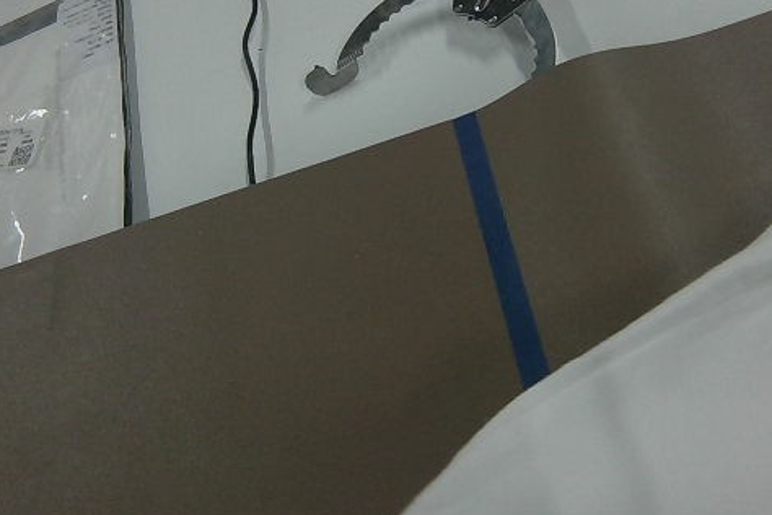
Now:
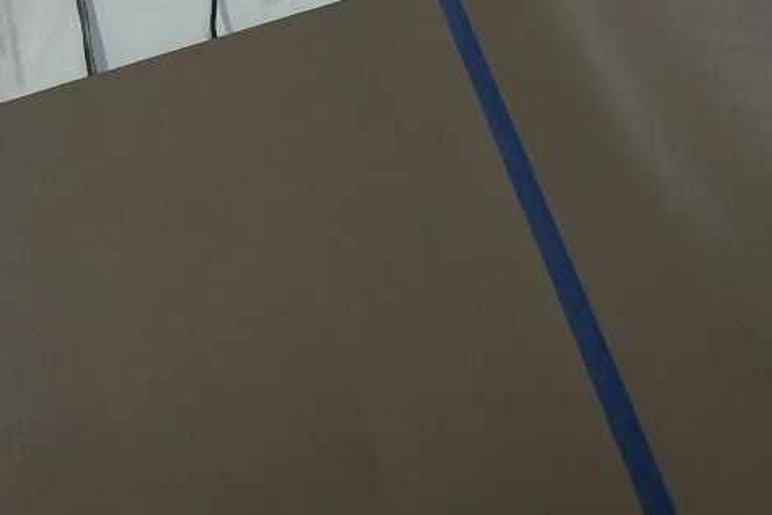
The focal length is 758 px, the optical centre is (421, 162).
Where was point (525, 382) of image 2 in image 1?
out of view
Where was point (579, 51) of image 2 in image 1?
[631, 234]
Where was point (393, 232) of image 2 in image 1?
[379, 483]
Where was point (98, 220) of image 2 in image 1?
[64, 429]
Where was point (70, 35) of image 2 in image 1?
[113, 147]
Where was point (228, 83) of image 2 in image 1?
[216, 258]
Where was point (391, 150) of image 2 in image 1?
[388, 363]
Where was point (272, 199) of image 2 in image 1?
[247, 420]
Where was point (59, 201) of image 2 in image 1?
[30, 399]
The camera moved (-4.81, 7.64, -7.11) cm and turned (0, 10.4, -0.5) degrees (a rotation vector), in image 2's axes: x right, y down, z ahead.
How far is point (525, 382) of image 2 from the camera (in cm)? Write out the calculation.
In image 1: out of view, so can't triangulate
Depth by eye: about 27.8 cm
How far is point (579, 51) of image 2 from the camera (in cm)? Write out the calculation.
In image 1: (631, 234)
Lens distortion: small
Without the rotation = (631, 234) rotated by (0, -10.4, 0.5) degrees = (488, 233)
Disparity in y = 233 - 51 = 182 px
Pixels from centre = 233 - 162 = 71 px
Depth = (focal length * move down - pixels from centre * move ahead) / disparity = (758 * 7.64 - 71 * (-7.11)) / 182 = (5791.12 - (-504.81)) / 182 = 6295.93 / 182 = 34.6 cm
